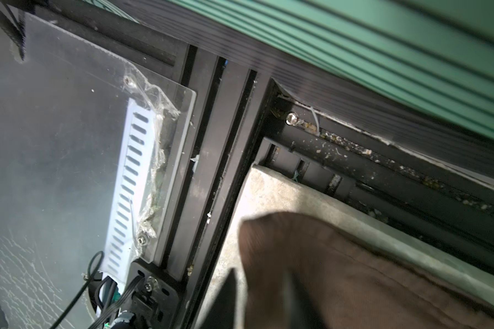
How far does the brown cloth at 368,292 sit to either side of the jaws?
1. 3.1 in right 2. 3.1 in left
1. 3.1 in right
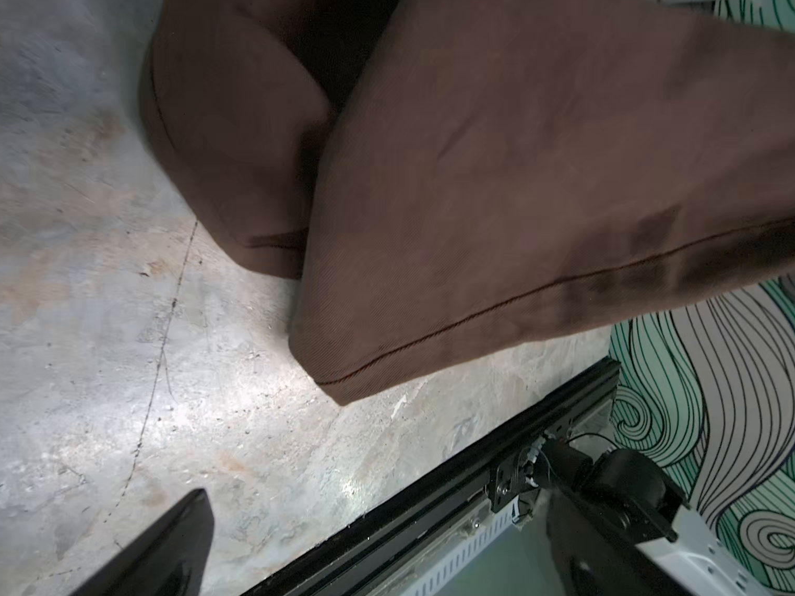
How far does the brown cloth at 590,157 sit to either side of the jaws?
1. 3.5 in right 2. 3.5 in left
1. 3.5 in right
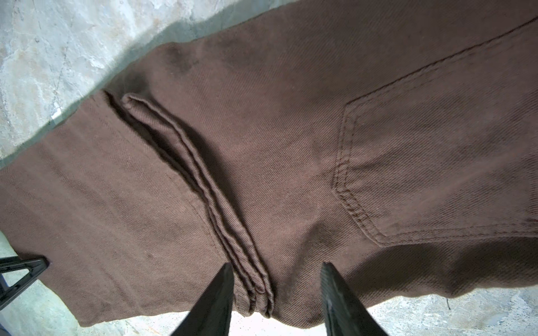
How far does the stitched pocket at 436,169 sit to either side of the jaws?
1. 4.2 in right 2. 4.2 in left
1. 4.2 in right
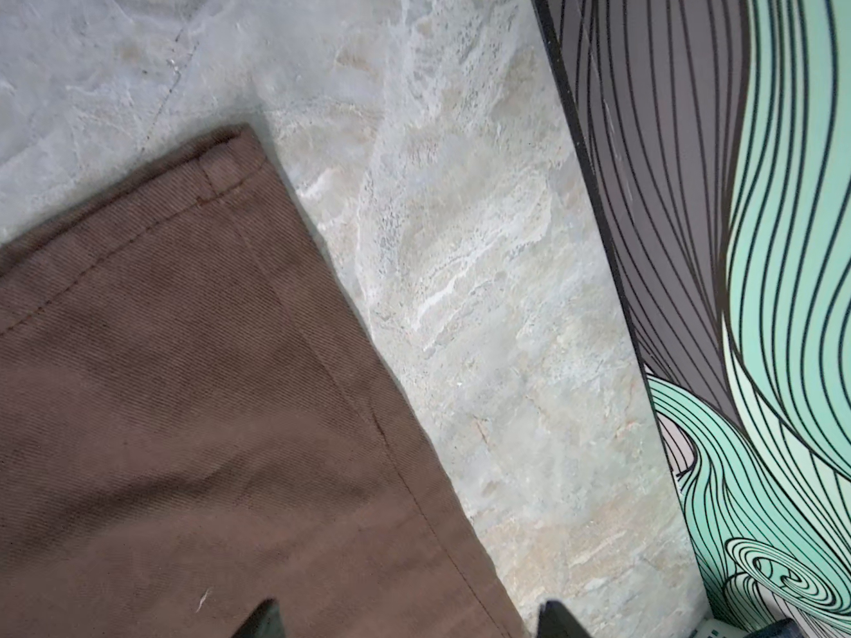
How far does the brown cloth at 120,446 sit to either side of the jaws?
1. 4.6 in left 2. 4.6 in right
1. 4.6 in left
